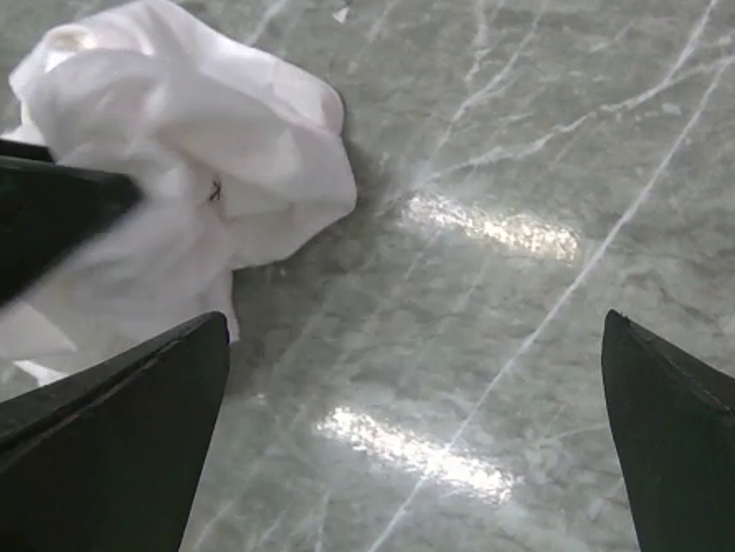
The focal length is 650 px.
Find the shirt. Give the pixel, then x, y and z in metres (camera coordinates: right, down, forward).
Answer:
[199,162], at (-0.078, -0.053, 0.309)

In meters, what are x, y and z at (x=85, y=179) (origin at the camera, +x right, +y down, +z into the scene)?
(-0.116, -0.040, 0.278)

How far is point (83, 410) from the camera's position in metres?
0.096

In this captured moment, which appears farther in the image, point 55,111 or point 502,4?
point 502,4

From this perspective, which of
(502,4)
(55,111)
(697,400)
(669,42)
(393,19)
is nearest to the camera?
(697,400)

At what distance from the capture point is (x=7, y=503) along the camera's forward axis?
0.080 m

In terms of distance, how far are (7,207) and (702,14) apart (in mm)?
319

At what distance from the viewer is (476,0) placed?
0.351 meters

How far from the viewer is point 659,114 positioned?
0.986ft

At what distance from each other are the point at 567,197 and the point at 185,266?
0.191m

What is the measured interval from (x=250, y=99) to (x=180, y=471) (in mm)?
221

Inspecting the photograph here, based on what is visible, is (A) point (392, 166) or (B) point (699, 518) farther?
(A) point (392, 166)

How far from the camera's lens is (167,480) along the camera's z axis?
0.401 feet

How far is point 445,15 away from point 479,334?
0.590ft

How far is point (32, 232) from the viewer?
27.0cm

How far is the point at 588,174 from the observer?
314mm

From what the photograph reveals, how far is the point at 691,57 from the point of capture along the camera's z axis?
296mm

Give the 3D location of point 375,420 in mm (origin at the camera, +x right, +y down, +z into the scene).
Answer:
(5, 77, 354)
